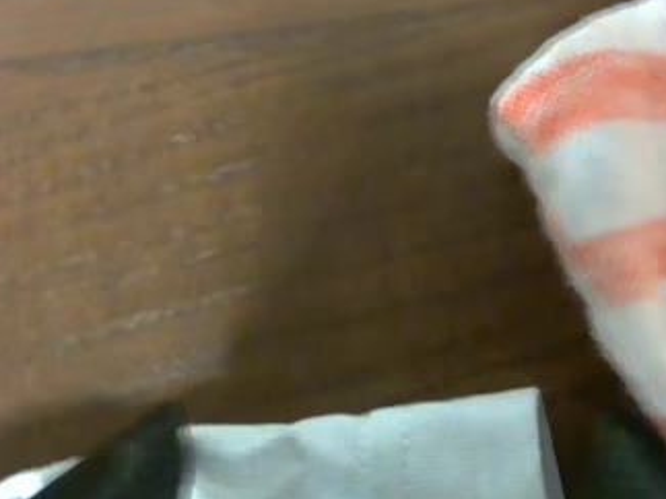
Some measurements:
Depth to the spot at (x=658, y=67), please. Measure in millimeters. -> approx. 89 mm
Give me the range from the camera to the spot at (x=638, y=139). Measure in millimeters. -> approx. 87 mm
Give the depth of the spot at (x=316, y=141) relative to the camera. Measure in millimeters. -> approx. 111 mm
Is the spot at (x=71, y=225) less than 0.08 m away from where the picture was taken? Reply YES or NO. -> NO
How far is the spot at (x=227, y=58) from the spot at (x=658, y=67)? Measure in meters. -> approx. 0.070 m
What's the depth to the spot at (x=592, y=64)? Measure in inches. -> approx. 3.4 in
